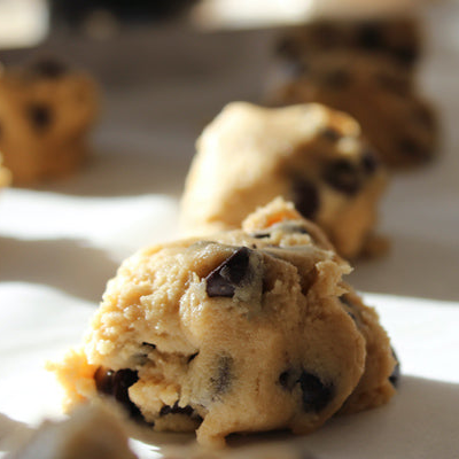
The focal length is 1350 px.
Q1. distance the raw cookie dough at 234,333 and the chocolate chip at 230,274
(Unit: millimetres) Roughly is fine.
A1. 8 mm

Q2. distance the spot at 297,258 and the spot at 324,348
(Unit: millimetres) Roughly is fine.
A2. 13 mm

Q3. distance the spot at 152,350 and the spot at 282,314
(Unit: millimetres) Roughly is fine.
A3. 19 mm

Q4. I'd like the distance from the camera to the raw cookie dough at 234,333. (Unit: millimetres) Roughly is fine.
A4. 184 mm

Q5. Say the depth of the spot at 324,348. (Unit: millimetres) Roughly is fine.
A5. 189 mm

